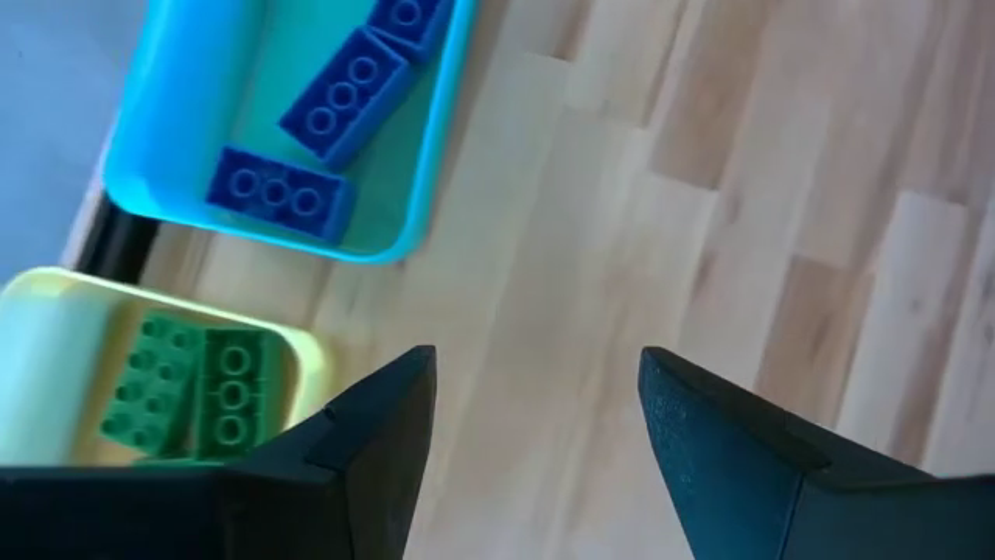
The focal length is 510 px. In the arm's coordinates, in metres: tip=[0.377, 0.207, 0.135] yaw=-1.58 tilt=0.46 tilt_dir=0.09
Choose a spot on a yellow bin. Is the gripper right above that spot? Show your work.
Yellow bin: pixel (70, 313)
Where the gripper would land: (536, 354)
Offset right in the image ≈ -0.209 m
Offset up in the image ≈ 0.019 m
Image right, in the arm's axes = (cos(yaw), sin(yaw)) = (cos(-1.58), sin(-1.58)) = (-0.009, -1.000)
Image up, in the arm's axes = (-sin(yaw), cos(yaw)) = (1.000, -0.009)
Move = offset right × image right + offset up × image up = -0.209 × (-0.009, -1.000) + 0.019 × (1.000, -0.009) = (0.021, 0.209) m
Goal = tip + move = (0.377, 0.207) + (0.021, 0.209) = (0.398, 0.416) m
Length of the move = √(0.021² + 0.209²) = 0.210 m
Lined up (within 0.02 m)? 0.210 ≥ 0.02, so no
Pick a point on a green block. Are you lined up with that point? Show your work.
Green block: pixel (146, 419)
Where the gripper would land: (536, 354)
Offset right in the image ≈ -0.184 m
Offset up in the image ≈ -0.031 m
Image right, in the arm's axes = (cos(yaw), sin(yaw)) = (cos(-1.58), sin(-1.58)) = (-0.009, -1.000)
Image up, in the arm's axes = (-sin(yaw), cos(yaw)) = (1.000, -0.009)
Move = offset right × image right + offset up × image up = -0.184 × (-0.009, -1.000) + (-0.031) × (1.000, -0.009) = (-0.029, 0.184) m
Goal = tip + move = (0.377, 0.207) + (-0.029, 0.184) = (0.348, 0.391) m
Length of the move = √((-0.029)² + 0.184²) = 0.186 m
Lined up (within 0.02 m)? 0.186 ≥ 0.02, so no
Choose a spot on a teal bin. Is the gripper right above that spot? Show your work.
Teal bin: pixel (233, 55)
Where the gripper would land: (536, 354)
Offset right in the image ≈ -0.151 m
Offset up in the image ≈ 0.150 m
Image right, in the arm's axes = (cos(yaw), sin(yaw)) = (cos(-1.58), sin(-1.58)) = (-0.009, -1.000)
Image up, in the arm's axes = (-sin(yaw), cos(yaw)) = (1.000, -0.009)
Move = offset right × image right + offset up × image up = -0.151 × (-0.009, -1.000) + 0.150 × (1.000, -0.009) = (0.151, 0.150) m
Goal = tip + move = (0.377, 0.207) + (0.151, 0.150) = (0.528, 0.357) m
Length of the move = √(0.151² + 0.150²) = 0.213 m
Lined up (within 0.02 m)? 0.213 ≥ 0.02, so no
